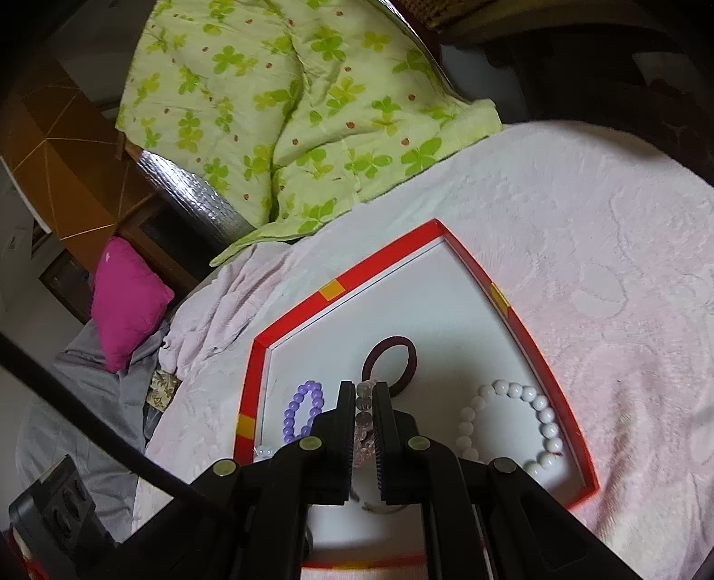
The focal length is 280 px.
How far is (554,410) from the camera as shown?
11.7cm

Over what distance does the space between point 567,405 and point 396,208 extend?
1.236ft

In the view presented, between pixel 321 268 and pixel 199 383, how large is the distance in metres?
0.348

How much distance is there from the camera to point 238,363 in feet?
1.345

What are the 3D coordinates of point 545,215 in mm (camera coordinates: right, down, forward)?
(187, -80, 227)

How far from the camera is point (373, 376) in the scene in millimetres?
220

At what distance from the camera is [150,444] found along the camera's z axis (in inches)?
19.08

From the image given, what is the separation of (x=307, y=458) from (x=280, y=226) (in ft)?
2.100

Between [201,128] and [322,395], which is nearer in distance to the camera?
[322,395]

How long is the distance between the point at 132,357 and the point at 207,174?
63.2 centimetres

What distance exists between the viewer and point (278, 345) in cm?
34.3

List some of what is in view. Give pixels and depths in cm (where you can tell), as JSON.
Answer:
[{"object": "pink bracelet", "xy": [365, 432]}, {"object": "white bracelet", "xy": [548, 416]}, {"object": "red tray", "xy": [292, 328], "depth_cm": 33.6}]

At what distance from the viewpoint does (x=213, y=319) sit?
527mm

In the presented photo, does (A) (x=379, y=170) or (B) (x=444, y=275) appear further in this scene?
(A) (x=379, y=170)

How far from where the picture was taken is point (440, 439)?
0.501 ft

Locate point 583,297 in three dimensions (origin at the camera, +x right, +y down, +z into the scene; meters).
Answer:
(0.166, 0.001, 0.156)

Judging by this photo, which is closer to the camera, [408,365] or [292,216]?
[408,365]

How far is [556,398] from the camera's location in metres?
0.113
